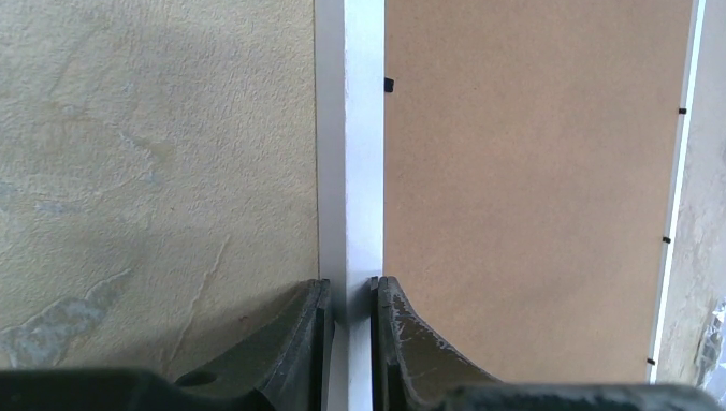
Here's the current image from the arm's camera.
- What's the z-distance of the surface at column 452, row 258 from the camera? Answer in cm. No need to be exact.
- I'd estimate 18 cm.
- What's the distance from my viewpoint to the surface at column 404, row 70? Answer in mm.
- Maybe 152 mm.
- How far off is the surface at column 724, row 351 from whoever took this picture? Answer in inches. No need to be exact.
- Around 21 in.
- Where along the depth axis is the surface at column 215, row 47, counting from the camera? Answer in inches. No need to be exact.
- Looks like 5 in.
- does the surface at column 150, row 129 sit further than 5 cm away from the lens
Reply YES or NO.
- YES.
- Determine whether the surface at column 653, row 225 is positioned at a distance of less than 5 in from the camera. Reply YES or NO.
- NO.
